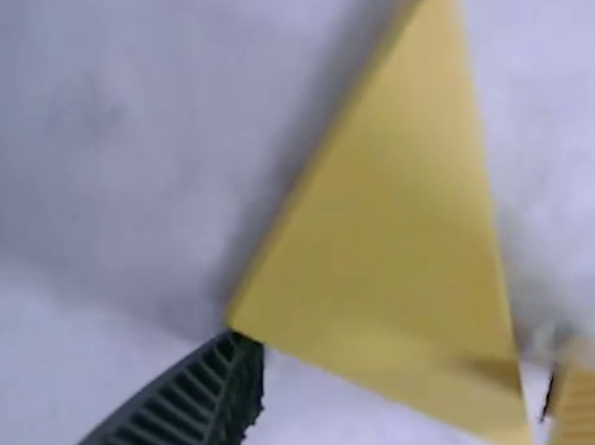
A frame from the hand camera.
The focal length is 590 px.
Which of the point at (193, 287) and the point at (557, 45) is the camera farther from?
point at (193, 287)
